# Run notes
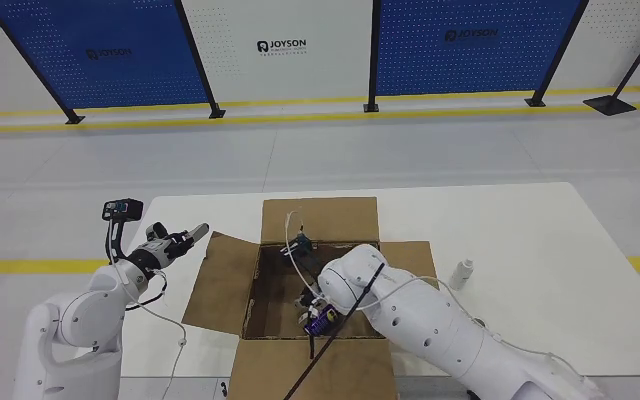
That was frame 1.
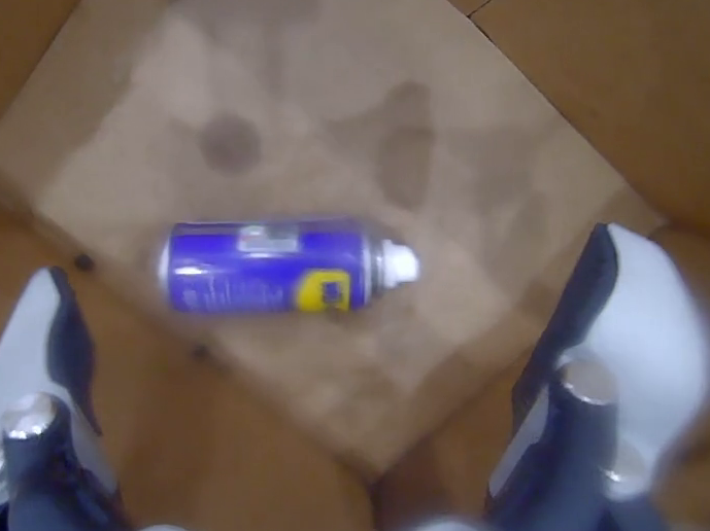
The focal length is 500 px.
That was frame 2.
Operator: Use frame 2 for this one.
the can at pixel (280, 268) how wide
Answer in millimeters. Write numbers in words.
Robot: forty-two millimetres
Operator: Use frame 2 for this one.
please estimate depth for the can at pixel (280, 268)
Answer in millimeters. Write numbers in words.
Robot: two hundred nineteen millimetres
